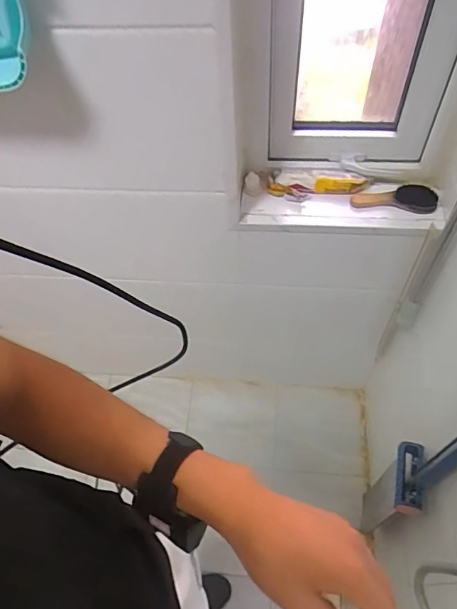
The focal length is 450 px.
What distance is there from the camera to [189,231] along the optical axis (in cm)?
98.0

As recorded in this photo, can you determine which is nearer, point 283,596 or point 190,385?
point 283,596

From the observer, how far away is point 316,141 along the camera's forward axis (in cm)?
90.2

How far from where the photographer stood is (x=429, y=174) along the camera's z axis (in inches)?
34.59

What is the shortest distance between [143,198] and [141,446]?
60.8cm

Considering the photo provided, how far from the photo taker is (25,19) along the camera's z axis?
56.9 centimetres

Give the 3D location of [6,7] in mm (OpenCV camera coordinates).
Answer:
(-271, -362, 554)

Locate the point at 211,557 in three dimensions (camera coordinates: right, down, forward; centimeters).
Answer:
(-5.2, 75.1, 135.1)

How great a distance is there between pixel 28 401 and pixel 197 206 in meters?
0.603

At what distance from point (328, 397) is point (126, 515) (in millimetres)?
1190

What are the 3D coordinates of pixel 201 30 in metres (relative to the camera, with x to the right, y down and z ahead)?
(-0.035, -0.349, 0.581)

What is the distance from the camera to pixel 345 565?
32.8 centimetres

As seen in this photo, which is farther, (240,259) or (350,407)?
(350,407)

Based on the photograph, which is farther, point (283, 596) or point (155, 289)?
point (155, 289)

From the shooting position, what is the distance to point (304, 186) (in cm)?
91.7

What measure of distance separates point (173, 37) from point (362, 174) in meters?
0.458

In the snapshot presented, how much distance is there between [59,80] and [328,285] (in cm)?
69.3

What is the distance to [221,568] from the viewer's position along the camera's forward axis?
1.336 m

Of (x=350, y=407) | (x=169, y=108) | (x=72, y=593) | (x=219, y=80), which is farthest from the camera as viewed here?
(x=350, y=407)

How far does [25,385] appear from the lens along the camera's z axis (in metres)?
0.379

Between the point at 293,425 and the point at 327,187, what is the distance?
36.40 inches

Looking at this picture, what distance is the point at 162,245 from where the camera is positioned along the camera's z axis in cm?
103.4

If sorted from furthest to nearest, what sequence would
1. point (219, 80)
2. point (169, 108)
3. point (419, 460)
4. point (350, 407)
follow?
point (350, 407) → point (419, 460) → point (169, 108) → point (219, 80)
